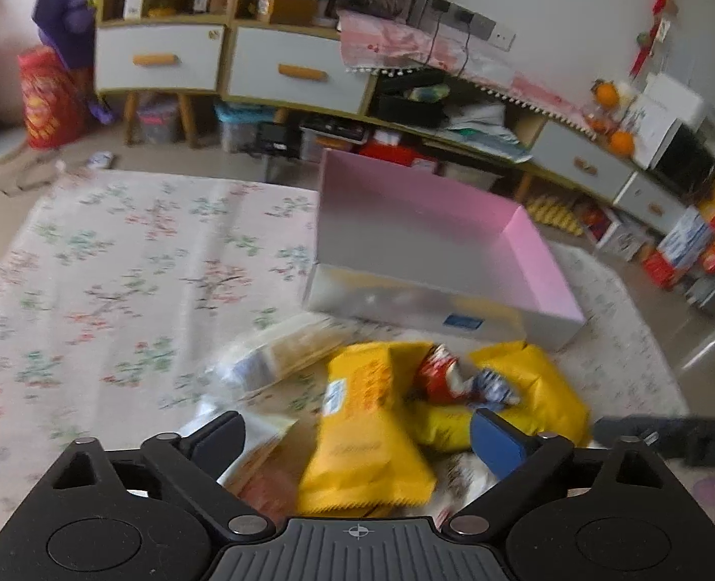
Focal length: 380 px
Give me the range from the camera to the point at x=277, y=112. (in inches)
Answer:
37.3 inches.
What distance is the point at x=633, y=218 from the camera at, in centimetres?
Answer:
127.2 centimetres.
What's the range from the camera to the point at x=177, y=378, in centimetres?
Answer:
21.7 centimetres.
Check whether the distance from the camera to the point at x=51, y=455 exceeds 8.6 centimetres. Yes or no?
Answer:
Yes.
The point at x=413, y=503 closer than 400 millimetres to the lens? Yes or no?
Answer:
Yes.
